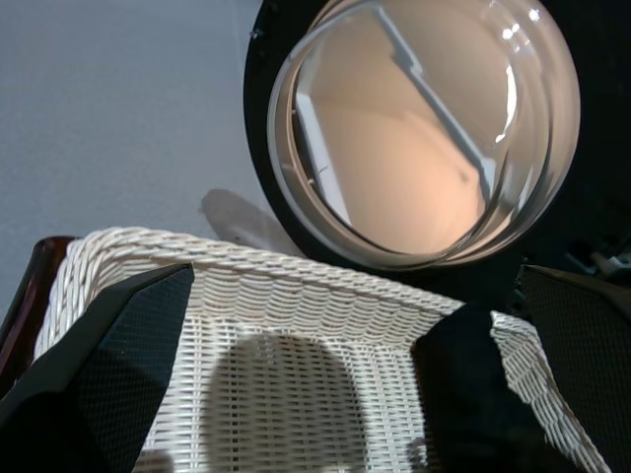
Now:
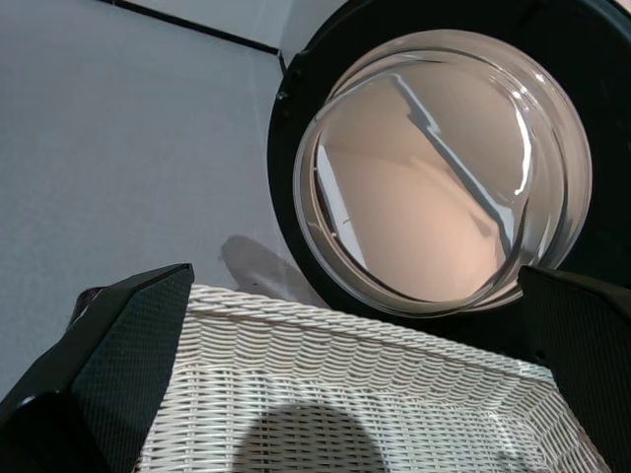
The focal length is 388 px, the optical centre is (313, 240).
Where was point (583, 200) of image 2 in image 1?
[567, 150]
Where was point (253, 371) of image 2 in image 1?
[223, 320]
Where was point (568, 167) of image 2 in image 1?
[555, 113]
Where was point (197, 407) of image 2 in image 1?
hidden
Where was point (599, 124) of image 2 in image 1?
[591, 66]
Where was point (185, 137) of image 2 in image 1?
[162, 84]
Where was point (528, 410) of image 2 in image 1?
[502, 359]
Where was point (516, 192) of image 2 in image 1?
[497, 138]
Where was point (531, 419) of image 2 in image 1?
[504, 368]
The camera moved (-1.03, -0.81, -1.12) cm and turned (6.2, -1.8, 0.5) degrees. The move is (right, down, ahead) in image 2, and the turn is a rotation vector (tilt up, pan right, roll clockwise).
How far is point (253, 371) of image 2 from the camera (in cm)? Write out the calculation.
Same point in image 1: (223, 320)
Lens distortion: small
Without the rotation = (223, 320) rotated by (-6.2, 1.8, -0.5) degrees = (234, 365)
Shift in x = 234 - 253 = -19 px
Pixels from centre = 234 - 313 = -79 px
Depth = (focal length · move right - pixels from centre · move ahead) / shift = (388 · (-1.03) - (-79) · (-1.12)) / (-19) = (-399.64 - 88.48) / (-19) = -488.12 / (-19) = 25.7 cm
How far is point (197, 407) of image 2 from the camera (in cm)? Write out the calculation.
Same point in image 1: hidden, so can't triangulate
Depth ≈ 24.0 cm
